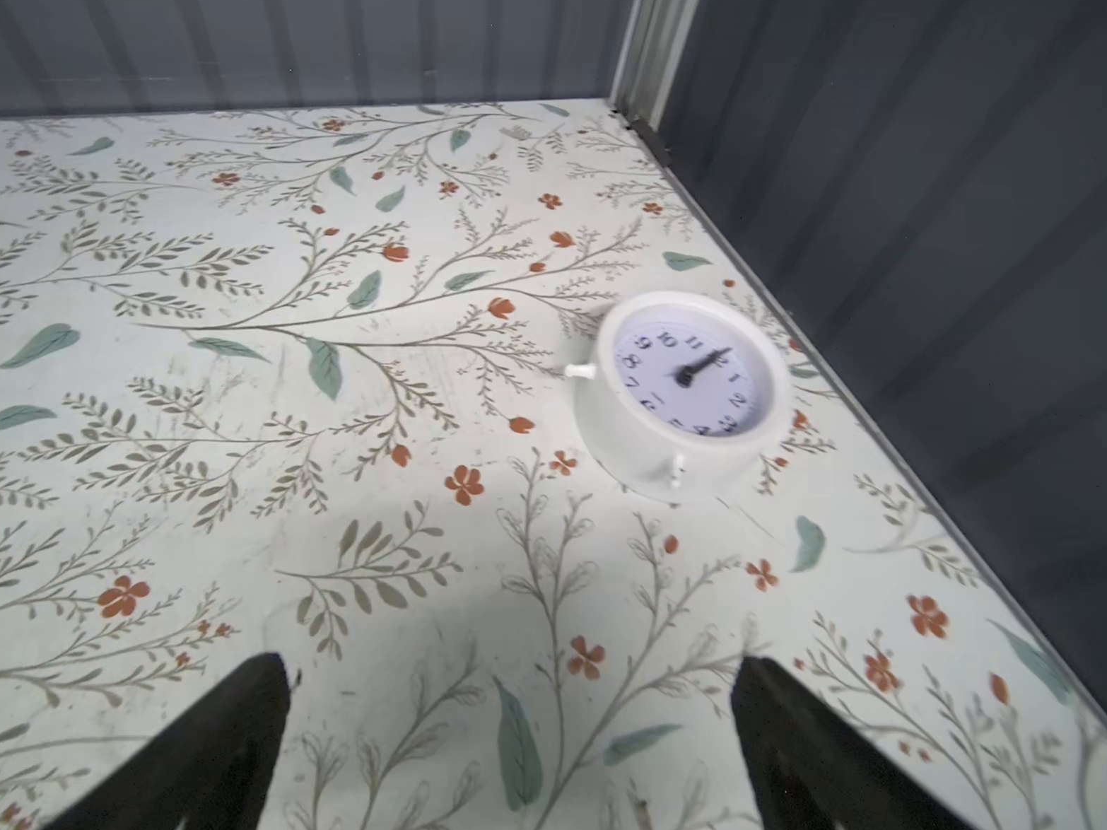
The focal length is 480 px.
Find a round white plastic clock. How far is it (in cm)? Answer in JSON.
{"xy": [684, 396], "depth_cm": 20.6}
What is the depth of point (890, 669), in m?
0.183
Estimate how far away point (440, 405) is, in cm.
22.6
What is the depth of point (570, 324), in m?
0.268
